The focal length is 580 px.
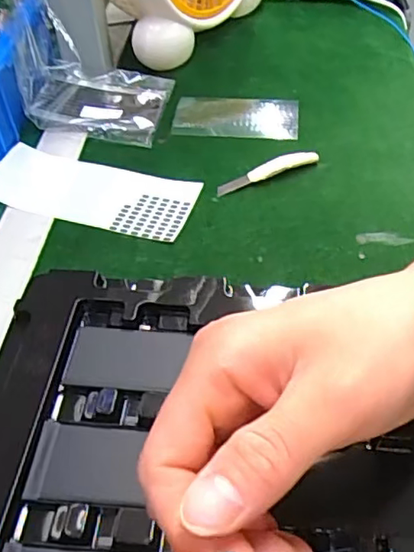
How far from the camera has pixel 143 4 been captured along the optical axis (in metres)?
0.514

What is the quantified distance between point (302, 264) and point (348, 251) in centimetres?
3.4

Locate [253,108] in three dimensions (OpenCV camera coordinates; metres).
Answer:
(0.042, -0.151, 0.513)

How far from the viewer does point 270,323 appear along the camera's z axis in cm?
19.2

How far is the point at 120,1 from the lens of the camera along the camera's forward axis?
527mm

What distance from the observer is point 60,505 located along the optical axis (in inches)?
10.18

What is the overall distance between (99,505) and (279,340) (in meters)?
0.128

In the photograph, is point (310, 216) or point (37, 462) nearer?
point (37, 462)

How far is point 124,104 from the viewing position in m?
0.515

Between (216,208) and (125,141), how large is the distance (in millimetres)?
112

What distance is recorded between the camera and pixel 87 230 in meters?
0.416

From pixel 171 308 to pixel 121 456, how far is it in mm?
84

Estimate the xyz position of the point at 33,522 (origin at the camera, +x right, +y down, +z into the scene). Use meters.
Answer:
(-0.074, 0.105, 0.255)

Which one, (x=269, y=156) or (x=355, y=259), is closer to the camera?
(x=355, y=259)

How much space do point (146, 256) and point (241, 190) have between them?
0.307 feet

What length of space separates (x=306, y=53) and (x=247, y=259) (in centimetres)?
28.2

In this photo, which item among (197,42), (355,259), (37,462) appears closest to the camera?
(37,462)

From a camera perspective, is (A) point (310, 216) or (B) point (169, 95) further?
(B) point (169, 95)

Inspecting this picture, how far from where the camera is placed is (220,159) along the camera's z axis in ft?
1.520

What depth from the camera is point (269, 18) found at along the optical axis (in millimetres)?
621

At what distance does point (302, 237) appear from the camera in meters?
0.406

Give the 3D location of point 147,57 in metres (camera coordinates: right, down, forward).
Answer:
(-0.056, -0.209, 0.542)

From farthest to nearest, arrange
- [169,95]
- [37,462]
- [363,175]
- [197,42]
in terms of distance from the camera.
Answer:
[197,42]
[169,95]
[363,175]
[37,462]
